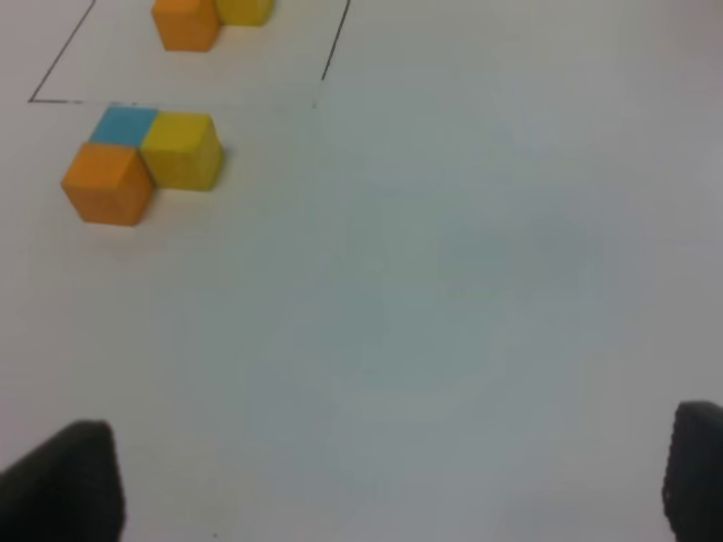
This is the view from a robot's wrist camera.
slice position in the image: can't see any slice
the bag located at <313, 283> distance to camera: not in frame
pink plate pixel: not in frame
